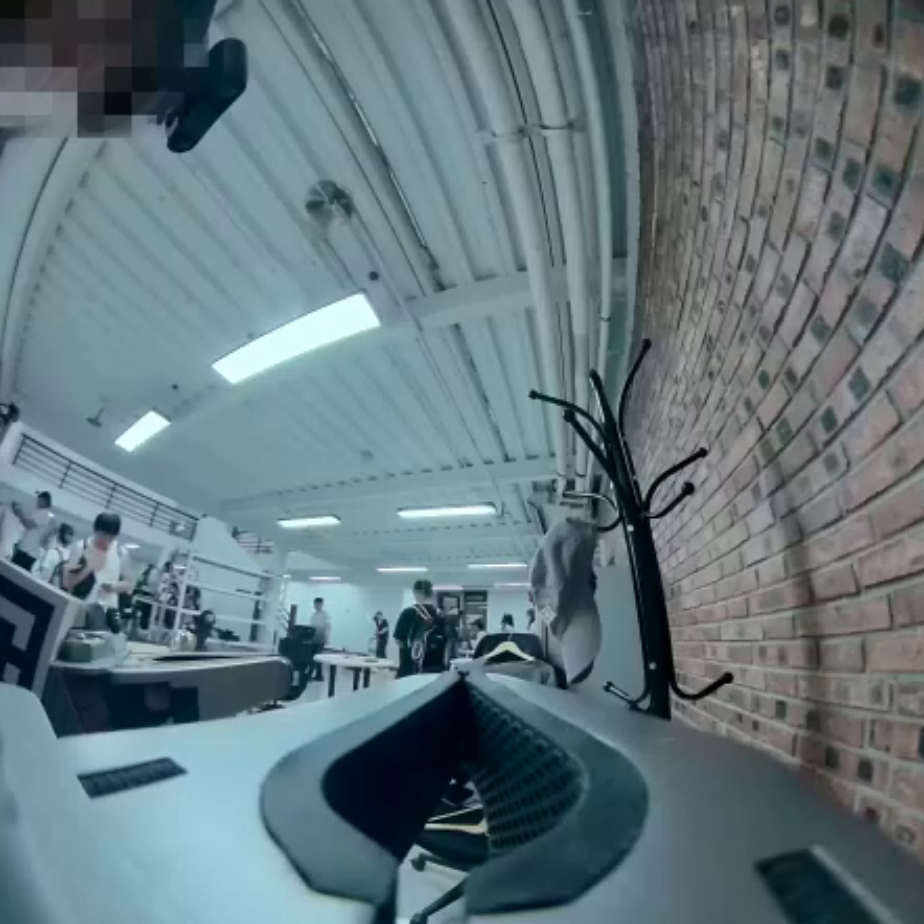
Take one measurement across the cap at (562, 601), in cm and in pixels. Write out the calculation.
Physical size ≈ 10.0 cm
Edge pixels: (537, 603), (595, 600)
Apparent size = √((595 - 537)² + (603 - 600)²) = 58 px
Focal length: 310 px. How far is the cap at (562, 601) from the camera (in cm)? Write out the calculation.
Distance = focal length × physical size / apparent size = 310 × 10.0 / 58 = 53.4 cm
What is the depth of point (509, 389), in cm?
250.7
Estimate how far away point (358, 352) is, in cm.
208.0
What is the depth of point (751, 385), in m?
0.547
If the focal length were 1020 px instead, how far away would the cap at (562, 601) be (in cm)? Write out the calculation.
Distance = focal length × physical size / apparent size = 1020 × 10.0 / 58 = 175.9 cm
